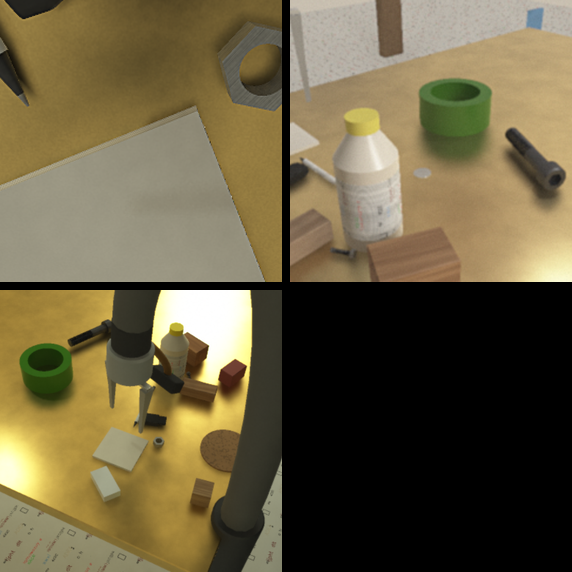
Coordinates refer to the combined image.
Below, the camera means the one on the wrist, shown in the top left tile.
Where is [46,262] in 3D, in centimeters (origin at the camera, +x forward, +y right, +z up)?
(14.2, -3.0, -3.9)

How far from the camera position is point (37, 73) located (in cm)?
12.6

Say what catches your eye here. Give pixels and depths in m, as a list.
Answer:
- nut (279, 82): 0.118 m
- tile (122, 250): 0.139 m

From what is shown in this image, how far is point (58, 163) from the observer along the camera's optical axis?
133 millimetres

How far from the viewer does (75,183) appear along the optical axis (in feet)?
0.431

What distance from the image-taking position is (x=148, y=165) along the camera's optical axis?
0.422 ft

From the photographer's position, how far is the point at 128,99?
12.7 cm

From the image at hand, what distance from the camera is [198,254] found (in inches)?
5.48

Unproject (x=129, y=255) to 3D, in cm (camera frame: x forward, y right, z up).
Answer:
(14.0, -0.4, -3.7)

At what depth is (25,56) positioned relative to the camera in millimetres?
124

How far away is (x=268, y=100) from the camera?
0.116 metres
